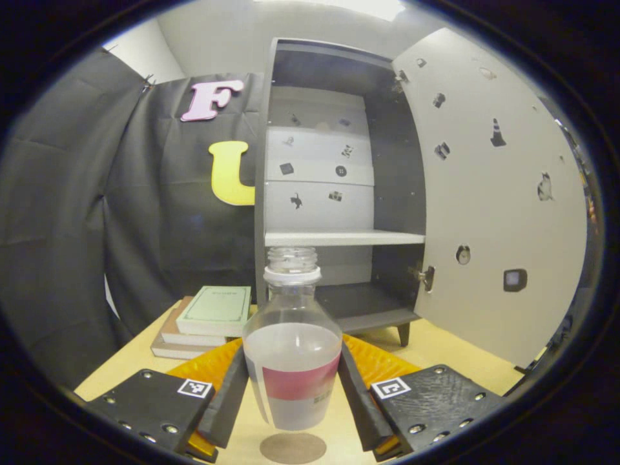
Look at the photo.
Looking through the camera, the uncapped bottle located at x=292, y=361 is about 93 mm away.
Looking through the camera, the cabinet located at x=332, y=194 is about 656 mm away.
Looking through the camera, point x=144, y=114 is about 621 mm away.
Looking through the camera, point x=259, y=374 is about 96 mm away.
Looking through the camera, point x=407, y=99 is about 408 mm away.
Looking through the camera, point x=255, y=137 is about 790 mm away.
